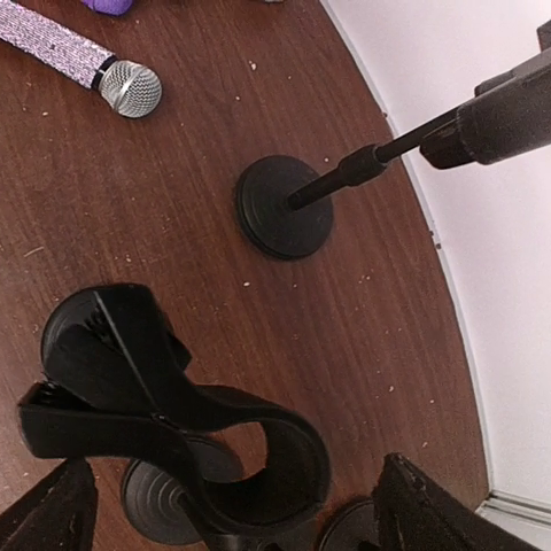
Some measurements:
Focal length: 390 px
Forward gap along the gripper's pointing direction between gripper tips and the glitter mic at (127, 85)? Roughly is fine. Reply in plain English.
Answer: Still 276 millimetres.
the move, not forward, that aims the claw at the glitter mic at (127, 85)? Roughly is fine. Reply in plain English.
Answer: 89 millimetres left and 114 millimetres up, roughly.
